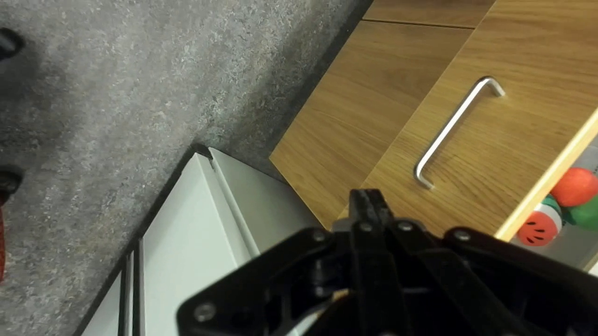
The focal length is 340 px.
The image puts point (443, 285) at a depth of 89 millimeters.
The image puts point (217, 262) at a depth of 550 millimeters.
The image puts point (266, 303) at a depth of 95 millimeters.
